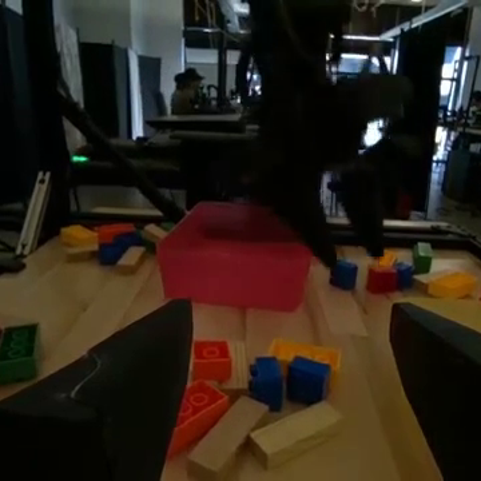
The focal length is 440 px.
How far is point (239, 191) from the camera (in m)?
0.333
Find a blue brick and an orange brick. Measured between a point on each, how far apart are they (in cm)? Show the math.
Blue brick: at (309, 373), depth ≈ 35.1 cm
Orange brick: at (211, 352), depth ≈ 36.8 cm
Gap in the image plane ≈ 8.1 cm
Depth gap = 36.8 - 35.1 = 1.7 cm
Total distance = √(gap in the image plane² + depth gap²) = √(8.1² + 1.7²) = 8.3 cm
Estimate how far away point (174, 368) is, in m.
0.093
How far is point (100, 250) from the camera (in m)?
0.640
